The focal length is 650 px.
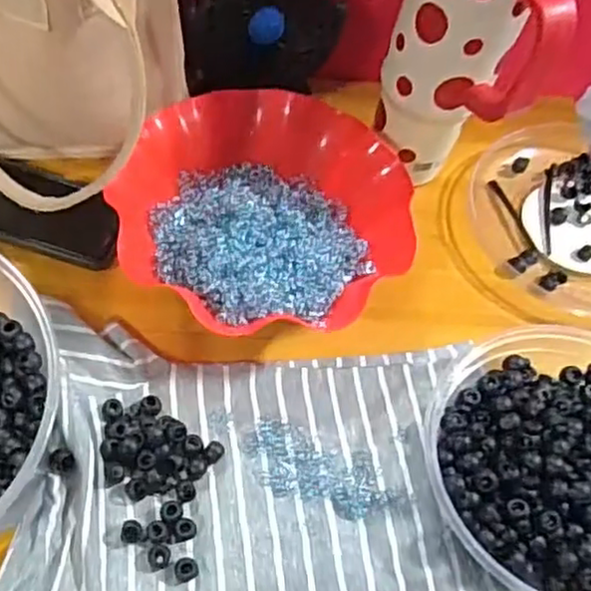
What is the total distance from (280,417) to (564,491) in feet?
0.627

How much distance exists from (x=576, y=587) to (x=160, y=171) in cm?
42.3

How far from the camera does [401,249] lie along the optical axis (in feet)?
1.660

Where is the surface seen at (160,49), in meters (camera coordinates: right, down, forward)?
(-0.103, -0.177, 0.503)

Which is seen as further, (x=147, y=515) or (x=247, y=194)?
(x=247, y=194)

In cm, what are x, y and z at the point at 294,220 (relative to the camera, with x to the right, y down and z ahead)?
(-0.5, -5.4, 52.2)

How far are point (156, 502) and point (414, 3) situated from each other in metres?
0.394

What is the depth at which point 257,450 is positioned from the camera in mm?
454

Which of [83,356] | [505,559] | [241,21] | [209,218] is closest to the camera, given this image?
[505,559]

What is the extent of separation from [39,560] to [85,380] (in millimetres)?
133

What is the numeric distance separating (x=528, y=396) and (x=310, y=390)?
152 millimetres

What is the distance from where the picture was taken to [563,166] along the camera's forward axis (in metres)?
0.659

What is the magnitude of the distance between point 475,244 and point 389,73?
6.24 inches

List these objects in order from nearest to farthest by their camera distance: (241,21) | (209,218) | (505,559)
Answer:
(505,559) < (209,218) < (241,21)

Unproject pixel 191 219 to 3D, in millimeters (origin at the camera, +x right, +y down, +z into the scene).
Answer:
(-85, -57, 521)

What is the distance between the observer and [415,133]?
1.904 ft

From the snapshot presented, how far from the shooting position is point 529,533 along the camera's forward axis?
427 mm

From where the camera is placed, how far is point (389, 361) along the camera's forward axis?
20.14 inches

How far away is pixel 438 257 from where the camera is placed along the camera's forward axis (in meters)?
0.583

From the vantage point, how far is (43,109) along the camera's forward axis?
49.7 centimetres

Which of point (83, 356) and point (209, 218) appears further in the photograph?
point (209, 218)

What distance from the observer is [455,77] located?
1.722ft
